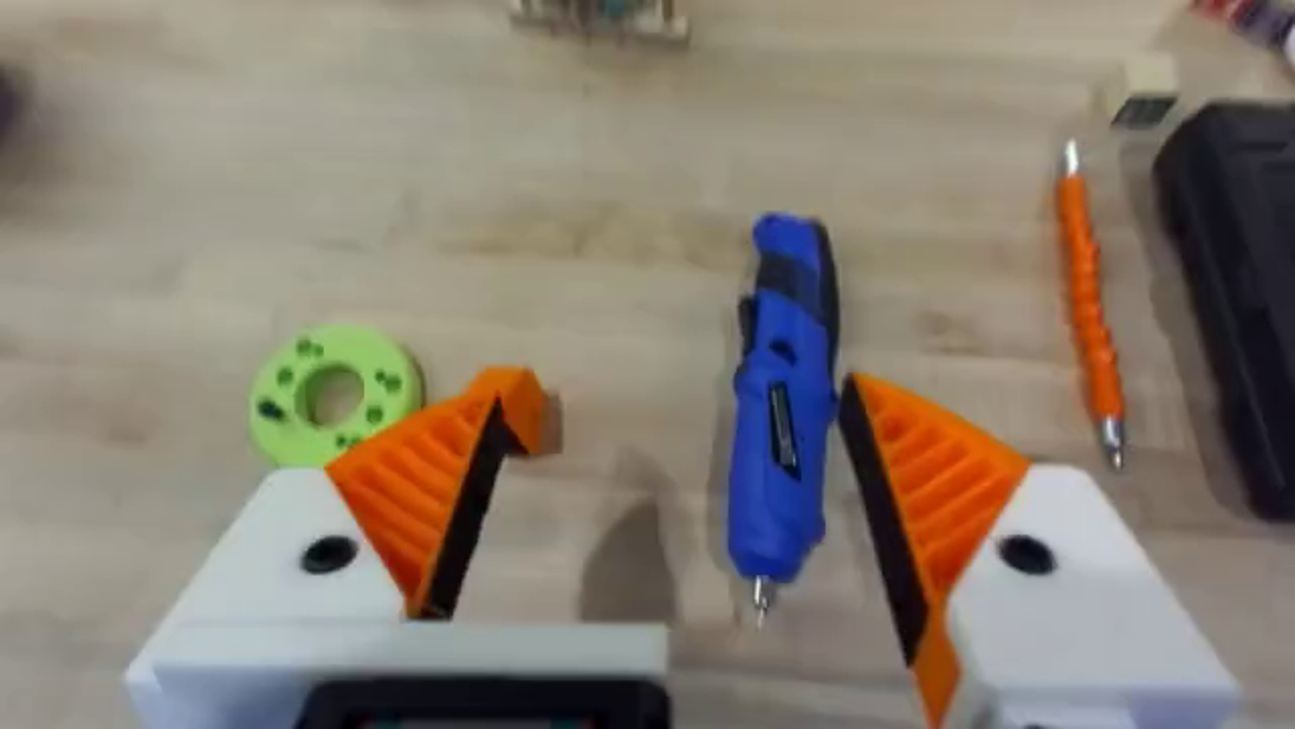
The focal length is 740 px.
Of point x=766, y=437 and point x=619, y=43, point x=766, y=437 is higher.
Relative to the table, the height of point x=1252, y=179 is 6.0 cm.
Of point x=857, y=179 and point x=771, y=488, point x=857, y=179 is lower.
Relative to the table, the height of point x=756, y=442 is 4.3 cm.
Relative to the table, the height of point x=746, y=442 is 4.0 cm.
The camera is 39.6 cm above the table.
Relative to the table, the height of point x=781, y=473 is 4.6 cm.
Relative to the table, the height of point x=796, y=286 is 3.8 cm.
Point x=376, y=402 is 2.1 cm above the table.
